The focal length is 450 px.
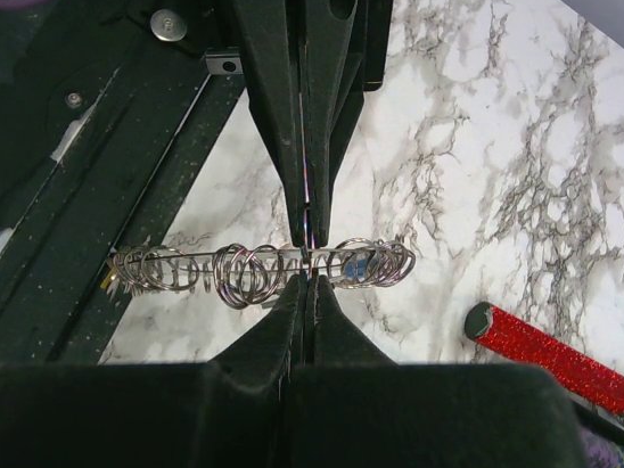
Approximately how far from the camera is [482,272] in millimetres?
446

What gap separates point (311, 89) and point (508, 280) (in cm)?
38.4

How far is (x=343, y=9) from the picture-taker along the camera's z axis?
13.8 cm

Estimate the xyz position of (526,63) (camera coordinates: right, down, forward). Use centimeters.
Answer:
(25.9, -20.7, 52.4)

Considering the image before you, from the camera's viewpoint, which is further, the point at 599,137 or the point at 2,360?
the point at 599,137

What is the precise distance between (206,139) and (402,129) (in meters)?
0.19

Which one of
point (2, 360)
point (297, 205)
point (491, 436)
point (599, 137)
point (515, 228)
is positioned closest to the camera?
point (491, 436)

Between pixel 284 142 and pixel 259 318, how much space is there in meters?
0.24

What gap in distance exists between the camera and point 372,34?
6.94 inches

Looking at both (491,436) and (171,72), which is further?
(171,72)

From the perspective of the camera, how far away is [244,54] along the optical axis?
145 millimetres

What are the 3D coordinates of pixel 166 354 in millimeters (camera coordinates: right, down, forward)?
(-109, 90, 340)

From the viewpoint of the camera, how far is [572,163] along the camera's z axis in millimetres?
517

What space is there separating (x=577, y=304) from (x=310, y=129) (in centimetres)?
45.8

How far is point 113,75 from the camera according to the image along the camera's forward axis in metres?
0.36

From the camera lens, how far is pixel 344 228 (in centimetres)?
40.6

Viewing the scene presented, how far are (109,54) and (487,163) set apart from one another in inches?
14.88

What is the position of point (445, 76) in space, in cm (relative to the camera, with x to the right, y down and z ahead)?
(14.6, -17.1, 47.8)

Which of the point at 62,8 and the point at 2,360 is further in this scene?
the point at 62,8

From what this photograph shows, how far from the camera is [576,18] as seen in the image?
57.1 centimetres

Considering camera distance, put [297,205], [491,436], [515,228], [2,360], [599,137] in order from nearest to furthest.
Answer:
[491,436] → [297,205] → [2,360] → [515,228] → [599,137]

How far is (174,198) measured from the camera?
0.36 metres

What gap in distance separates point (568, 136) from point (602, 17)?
21.0cm
